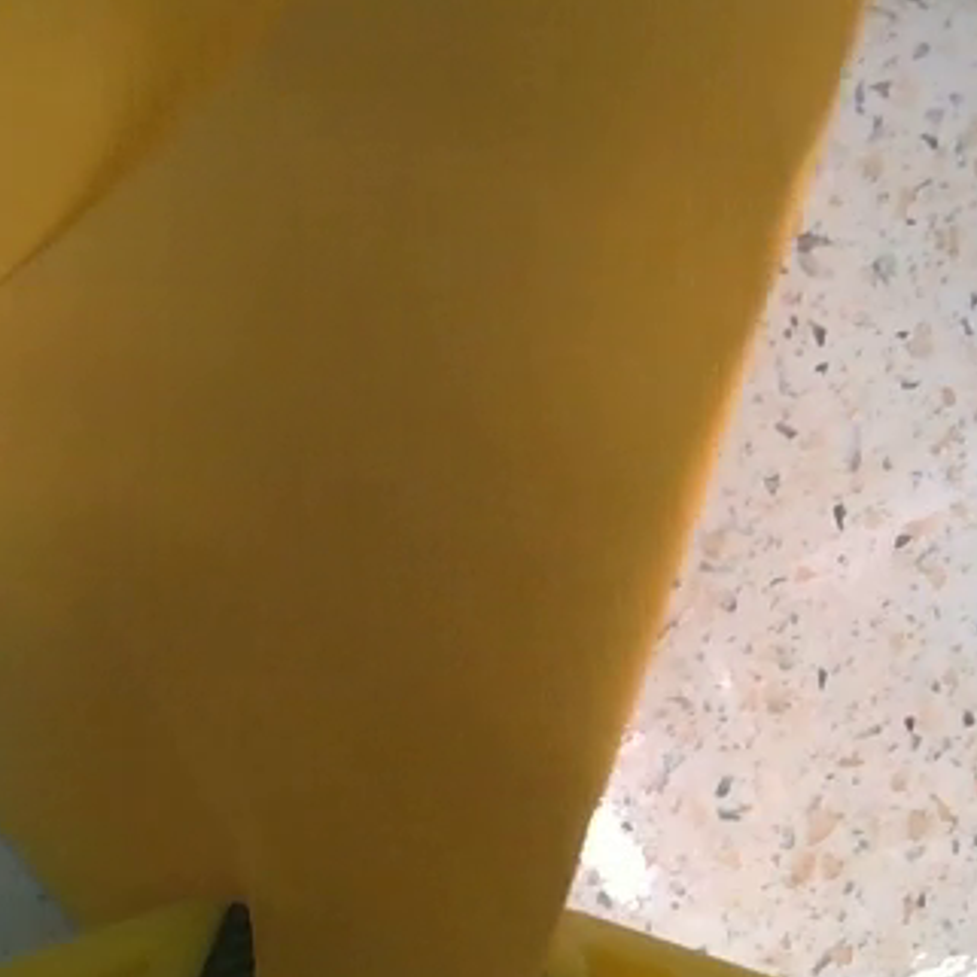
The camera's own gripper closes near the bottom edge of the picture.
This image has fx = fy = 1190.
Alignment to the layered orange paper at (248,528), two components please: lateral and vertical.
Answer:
About 1.1 cm left and 2.7 cm up.
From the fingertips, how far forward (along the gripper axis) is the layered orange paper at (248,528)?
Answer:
2.2 cm from the fingertips.
